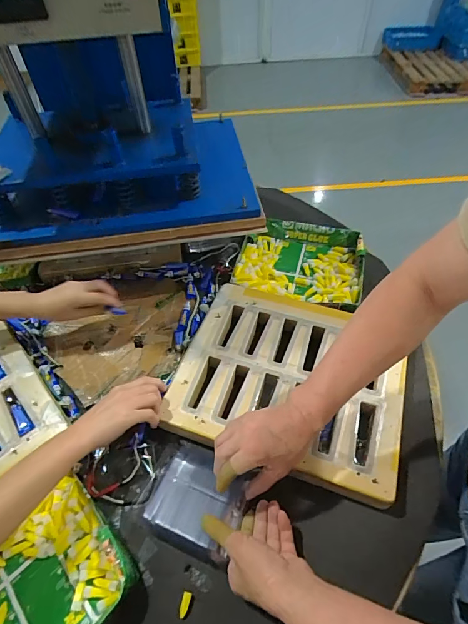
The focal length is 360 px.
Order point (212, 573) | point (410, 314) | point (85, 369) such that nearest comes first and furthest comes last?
point (410, 314)
point (212, 573)
point (85, 369)

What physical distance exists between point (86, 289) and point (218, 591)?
47.1 centimetres

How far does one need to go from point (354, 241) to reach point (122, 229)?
0.48 m

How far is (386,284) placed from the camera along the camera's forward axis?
0.41 m

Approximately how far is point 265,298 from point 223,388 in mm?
197

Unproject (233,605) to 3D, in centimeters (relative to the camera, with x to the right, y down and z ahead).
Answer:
(0.0, 34.1, 41.5)

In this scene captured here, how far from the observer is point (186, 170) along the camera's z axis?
0.62 metres

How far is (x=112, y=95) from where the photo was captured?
0.77 m

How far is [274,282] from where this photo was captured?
0.72m

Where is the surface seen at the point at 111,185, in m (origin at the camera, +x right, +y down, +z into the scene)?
(-0.218, -0.225, 0.635)

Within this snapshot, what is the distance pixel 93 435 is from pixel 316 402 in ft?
0.94

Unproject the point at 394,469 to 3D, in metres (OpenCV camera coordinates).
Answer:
(0.211, 0.207, 0.471)

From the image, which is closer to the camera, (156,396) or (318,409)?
(318,409)

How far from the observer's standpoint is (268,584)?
1.154 feet

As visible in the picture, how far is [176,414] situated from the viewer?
528mm

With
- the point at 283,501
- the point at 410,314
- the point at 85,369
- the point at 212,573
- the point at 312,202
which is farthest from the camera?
the point at 312,202

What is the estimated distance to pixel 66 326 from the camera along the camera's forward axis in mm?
676

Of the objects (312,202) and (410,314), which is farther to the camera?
(312,202)

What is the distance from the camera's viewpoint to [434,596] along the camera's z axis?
57.5 centimetres

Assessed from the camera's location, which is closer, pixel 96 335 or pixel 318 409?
pixel 318 409

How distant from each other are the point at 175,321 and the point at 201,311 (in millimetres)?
60

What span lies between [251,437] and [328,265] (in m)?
0.44

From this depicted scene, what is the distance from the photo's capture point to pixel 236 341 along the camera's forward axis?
1.985ft
